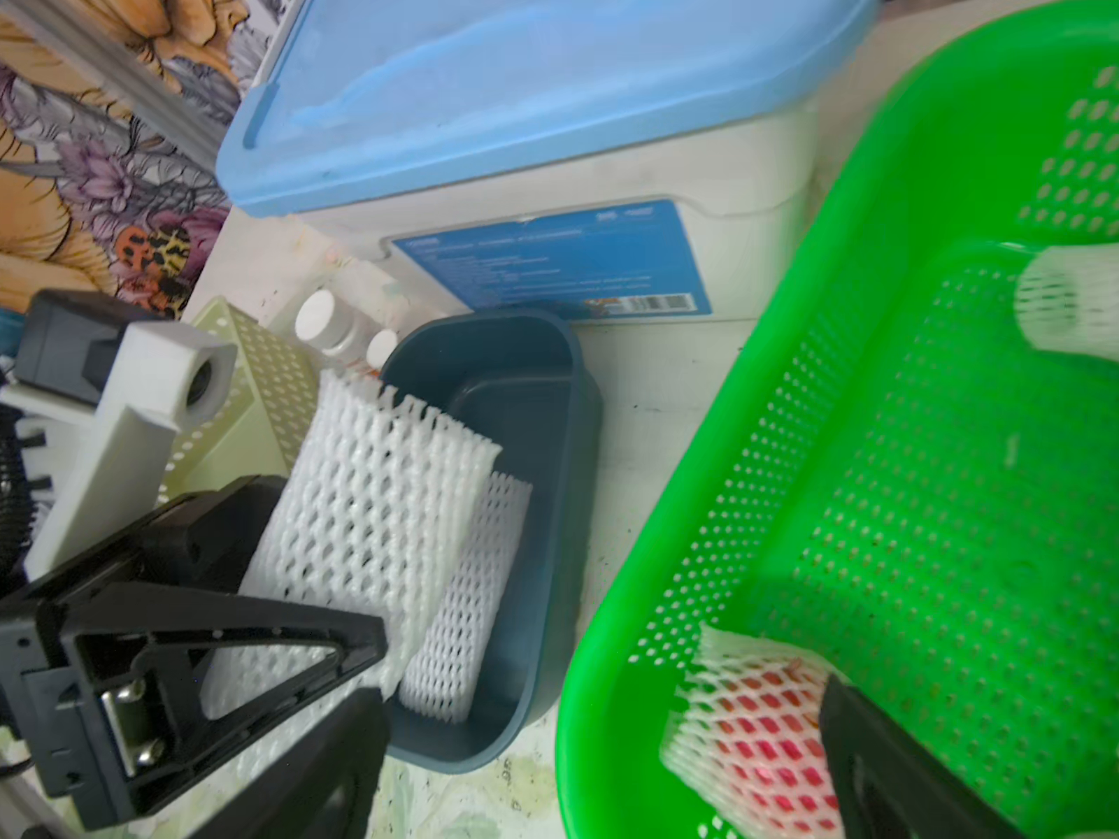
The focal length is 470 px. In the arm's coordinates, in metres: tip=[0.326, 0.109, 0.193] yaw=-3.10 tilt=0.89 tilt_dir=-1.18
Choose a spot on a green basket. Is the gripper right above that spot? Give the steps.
Green basket: at (941, 505)
Where the gripper would land: (719, 665)
Gap right in the picture ~ 0.105 m
Gap up in the picture ~ 0.069 m
Picture right, in the arm's axes = (cos(yaw), sin(yaw)) = (cos(-3.10), sin(-3.10)) = (-0.999, -0.042)
Picture up, in the arm's axes = (-sin(yaw), cos(yaw)) = (0.042, -0.999)
Move = gap right * picture right + gap up * picture up = 0.105 * (-0.999, -0.042) + 0.069 * (0.042, -0.999) = (-0.102, -0.073) m
Goal = tip + move = (0.326, 0.109) + (-0.102, -0.073) = (0.224, 0.036) m
Distance to move = sqrt((-0.102)**2 + (-0.073)**2) = 0.125 m
Lined up (within 0.02 m)? 0.125 >= 0.02, so no
